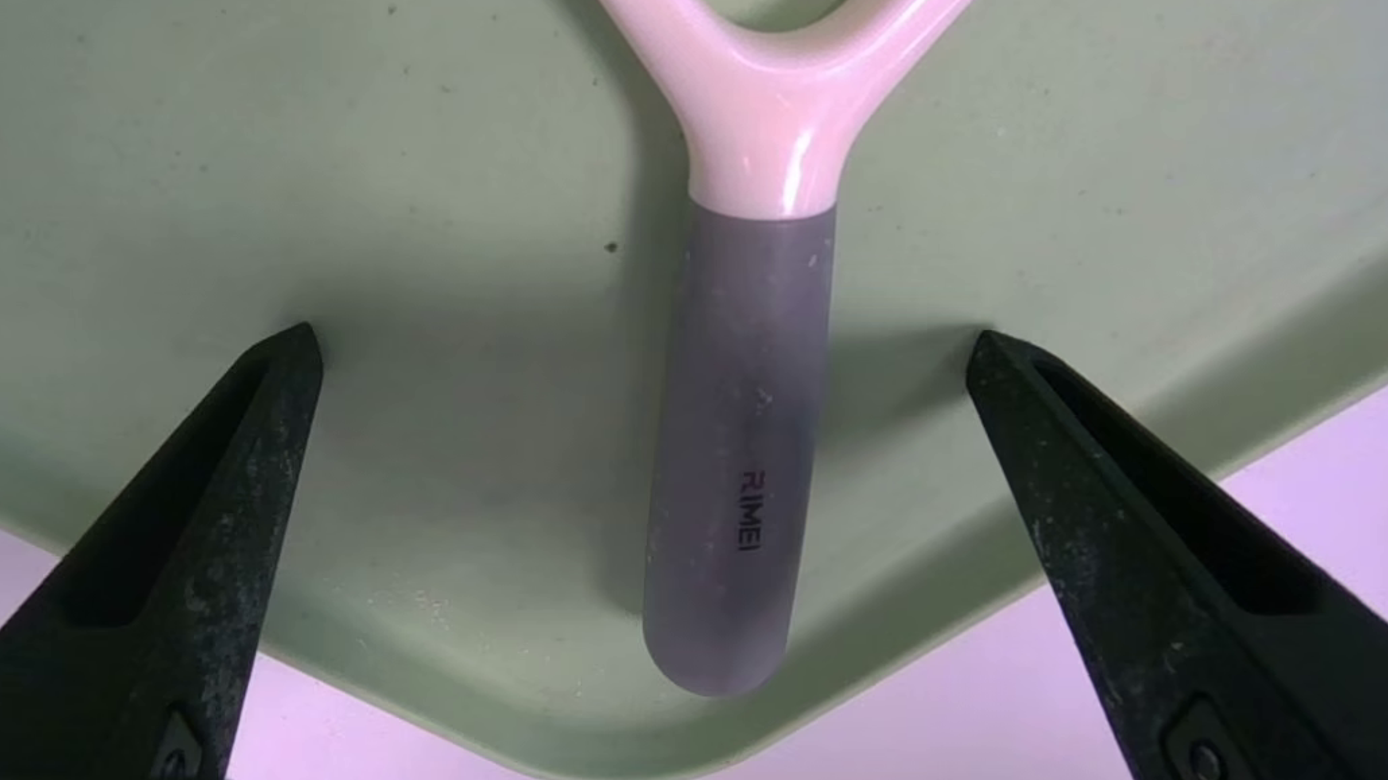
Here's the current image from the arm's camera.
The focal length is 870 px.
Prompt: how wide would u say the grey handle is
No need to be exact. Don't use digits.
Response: Twenty millimetres

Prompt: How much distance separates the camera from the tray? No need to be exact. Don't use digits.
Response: One hundred three millimetres

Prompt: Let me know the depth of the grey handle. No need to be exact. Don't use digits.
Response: One hundred one millimetres

